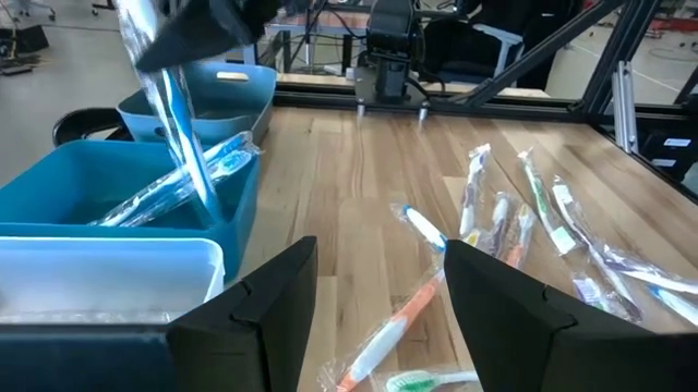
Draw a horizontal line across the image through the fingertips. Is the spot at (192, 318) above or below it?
below
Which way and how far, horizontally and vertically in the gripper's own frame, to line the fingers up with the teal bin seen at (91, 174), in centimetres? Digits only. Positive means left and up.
+27.2, -4.2
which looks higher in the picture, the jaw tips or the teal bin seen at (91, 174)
the teal bin seen at (91, 174)
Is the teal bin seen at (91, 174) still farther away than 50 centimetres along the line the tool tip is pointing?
nope
